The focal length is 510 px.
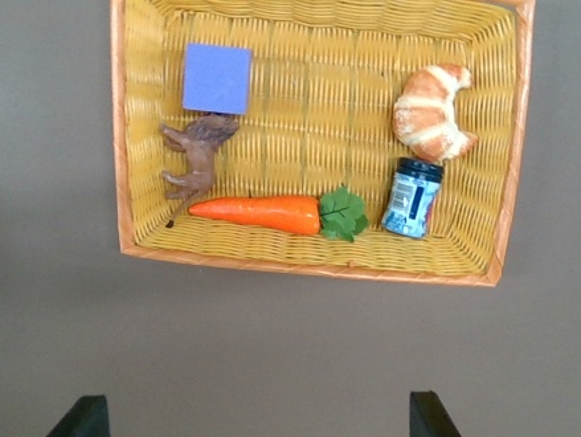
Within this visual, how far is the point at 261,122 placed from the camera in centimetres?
55.3

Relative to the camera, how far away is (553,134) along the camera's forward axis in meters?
0.55

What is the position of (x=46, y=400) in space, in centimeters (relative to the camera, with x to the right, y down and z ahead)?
(-29.8, 22.3, 62.8)

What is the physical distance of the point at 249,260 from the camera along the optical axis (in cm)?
52.8

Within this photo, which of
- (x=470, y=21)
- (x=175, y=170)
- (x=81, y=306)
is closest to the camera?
(x=470, y=21)

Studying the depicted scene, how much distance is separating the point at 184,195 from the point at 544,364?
1.533 feet

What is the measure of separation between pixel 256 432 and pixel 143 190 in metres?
0.33

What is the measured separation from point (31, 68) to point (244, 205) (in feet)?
0.90

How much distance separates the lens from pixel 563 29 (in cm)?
52.9

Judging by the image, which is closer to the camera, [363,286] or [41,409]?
[363,286]

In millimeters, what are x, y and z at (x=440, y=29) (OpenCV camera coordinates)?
(152, -192, 516)

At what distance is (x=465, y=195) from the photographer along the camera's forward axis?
1.836 ft

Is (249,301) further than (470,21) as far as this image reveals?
Yes

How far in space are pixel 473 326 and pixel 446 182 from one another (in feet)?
0.58

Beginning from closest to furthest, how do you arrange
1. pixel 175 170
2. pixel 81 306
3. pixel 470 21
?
pixel 470 21
pixel 175 170
pixel 81 306

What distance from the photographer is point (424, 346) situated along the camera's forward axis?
23.83 inches

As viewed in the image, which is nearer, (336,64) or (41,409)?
(336,64)

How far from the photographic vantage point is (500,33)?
49.8cm

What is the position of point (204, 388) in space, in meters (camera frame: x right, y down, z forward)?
(-0.104, 0.205, 0.620)

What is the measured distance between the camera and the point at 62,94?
0.55 metres

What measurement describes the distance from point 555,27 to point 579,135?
0.390ft

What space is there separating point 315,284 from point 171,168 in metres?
0.21

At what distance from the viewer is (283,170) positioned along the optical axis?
563mm
